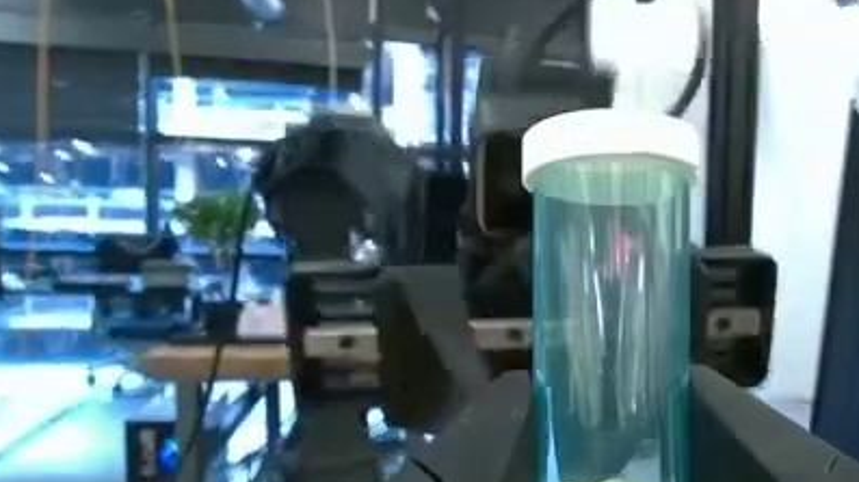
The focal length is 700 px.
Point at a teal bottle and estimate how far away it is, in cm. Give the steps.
Position in the image: (613, 349)
Edge pixels: (533, 349), (689, 349)
Span in the image = 689 − 533 = 156 px
True span ≈ 2.3 cm
Distance = focal length × true span / span in the image = 700 × 2.3 / 156 = 10.3 cm
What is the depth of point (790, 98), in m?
3.88
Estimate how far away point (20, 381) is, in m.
3.68
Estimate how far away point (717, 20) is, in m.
0.65
